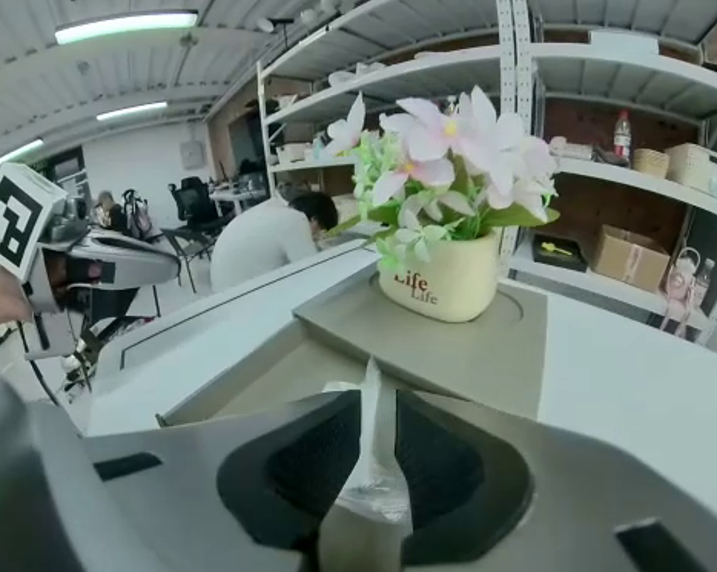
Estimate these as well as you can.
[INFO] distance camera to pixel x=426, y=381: 16cm
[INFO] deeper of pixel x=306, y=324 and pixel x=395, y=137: pixel x=306, y=324
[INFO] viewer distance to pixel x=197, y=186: 311cm
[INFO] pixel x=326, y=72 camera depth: 164cm
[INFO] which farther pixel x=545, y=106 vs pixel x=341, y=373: pixel x=545, y=106
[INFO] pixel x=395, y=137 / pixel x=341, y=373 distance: 22cm
